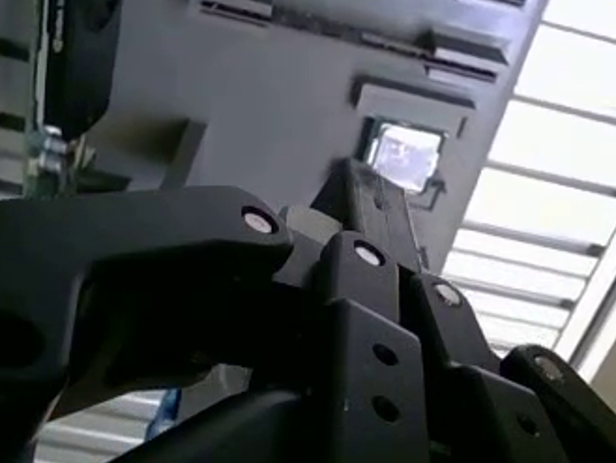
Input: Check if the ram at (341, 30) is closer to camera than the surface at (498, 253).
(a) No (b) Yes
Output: b
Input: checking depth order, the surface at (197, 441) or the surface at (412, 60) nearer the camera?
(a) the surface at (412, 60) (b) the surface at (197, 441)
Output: b
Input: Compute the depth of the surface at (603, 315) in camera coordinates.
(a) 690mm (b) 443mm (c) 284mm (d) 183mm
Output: b
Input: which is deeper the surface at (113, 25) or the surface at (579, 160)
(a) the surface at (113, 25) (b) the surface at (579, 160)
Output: b
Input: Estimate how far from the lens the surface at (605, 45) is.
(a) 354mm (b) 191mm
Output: a
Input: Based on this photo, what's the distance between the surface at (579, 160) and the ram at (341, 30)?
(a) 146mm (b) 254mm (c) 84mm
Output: a
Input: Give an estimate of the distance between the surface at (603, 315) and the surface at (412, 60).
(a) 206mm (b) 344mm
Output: a
